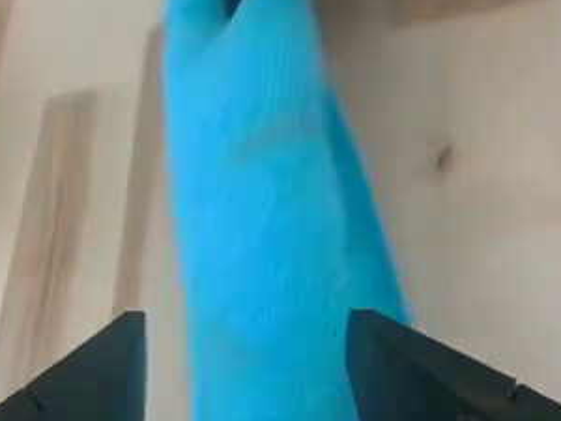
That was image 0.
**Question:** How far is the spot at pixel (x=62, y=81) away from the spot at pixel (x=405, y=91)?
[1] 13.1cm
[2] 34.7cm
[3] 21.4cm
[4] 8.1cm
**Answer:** 1

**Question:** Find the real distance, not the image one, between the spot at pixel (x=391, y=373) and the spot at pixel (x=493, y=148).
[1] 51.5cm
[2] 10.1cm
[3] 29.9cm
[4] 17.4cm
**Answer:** 2

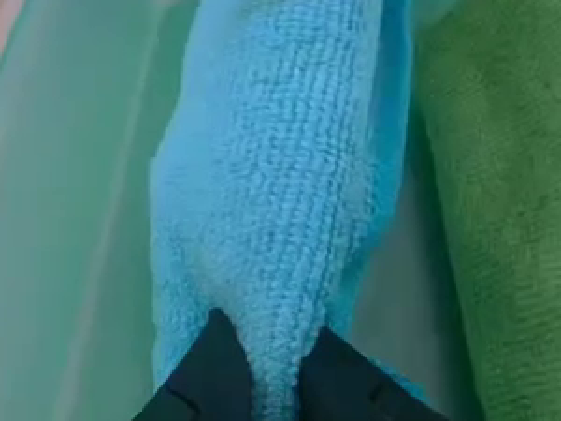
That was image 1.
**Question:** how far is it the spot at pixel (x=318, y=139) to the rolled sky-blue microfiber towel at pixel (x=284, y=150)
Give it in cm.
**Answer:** 0.6cm.

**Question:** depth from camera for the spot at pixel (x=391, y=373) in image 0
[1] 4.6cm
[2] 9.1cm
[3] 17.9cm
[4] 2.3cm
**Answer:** 2

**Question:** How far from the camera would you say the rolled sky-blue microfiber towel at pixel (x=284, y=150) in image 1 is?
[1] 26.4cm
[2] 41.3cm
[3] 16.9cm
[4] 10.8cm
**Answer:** 4

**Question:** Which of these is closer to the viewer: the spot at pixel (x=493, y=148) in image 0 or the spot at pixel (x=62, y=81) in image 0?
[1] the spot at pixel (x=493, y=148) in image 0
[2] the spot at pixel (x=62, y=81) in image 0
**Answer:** 1

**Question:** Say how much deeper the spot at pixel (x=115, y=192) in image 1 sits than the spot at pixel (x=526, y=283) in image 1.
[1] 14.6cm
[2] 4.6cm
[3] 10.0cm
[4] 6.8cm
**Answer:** 2

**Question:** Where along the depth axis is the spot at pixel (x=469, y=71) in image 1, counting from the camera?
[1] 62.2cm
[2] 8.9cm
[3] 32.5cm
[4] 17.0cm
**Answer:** 4

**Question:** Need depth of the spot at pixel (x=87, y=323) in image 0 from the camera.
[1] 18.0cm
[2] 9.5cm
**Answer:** 1

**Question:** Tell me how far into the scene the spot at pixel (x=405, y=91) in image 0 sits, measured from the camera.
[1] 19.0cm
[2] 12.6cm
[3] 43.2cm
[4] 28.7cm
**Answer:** 1

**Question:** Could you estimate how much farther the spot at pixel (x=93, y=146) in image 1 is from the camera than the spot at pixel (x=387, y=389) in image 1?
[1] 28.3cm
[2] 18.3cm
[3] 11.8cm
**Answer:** 3

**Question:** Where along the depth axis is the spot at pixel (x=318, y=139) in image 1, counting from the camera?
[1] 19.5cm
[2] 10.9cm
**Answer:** 2

